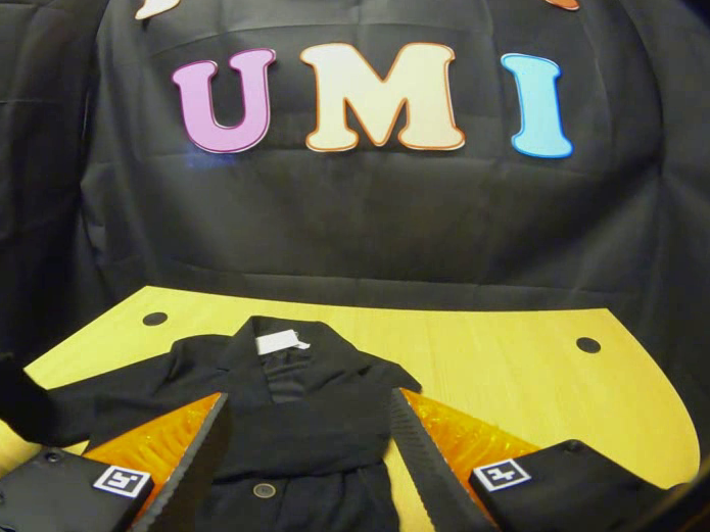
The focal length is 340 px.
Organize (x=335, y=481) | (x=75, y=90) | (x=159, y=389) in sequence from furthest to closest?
(x=75, y=90) > (x=159, y=389) > (x=335, y=481)

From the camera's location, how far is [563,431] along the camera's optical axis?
309 mm

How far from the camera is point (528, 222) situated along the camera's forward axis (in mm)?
742

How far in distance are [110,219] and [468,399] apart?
105.0cm

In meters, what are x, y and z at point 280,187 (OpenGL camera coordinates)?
(-0.176, 0.220, -0.786)

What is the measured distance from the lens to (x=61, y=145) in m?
0.64

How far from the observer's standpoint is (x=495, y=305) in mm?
840

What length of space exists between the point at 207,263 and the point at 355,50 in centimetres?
75.2

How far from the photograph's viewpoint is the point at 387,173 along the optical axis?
2.445ft

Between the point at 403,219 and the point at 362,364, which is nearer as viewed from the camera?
the point at 362,364

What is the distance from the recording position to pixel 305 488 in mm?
265

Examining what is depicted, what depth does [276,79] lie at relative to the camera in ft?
2.24

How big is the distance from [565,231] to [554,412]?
22.29 inches

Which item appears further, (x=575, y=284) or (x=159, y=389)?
(x=575, y=284)

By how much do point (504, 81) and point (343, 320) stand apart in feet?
2.32

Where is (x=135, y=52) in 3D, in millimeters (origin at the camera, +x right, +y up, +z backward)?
(-607, 742, -643)

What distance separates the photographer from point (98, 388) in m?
0.35

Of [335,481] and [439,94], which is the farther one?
[439,94]

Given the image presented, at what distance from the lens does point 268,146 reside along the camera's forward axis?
752mm

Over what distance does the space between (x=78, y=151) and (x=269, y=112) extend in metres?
0.63

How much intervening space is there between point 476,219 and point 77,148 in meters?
1.15

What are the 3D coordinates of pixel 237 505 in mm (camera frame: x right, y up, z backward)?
(-100, -262, -228)

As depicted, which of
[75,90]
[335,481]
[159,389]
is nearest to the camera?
[335,481]
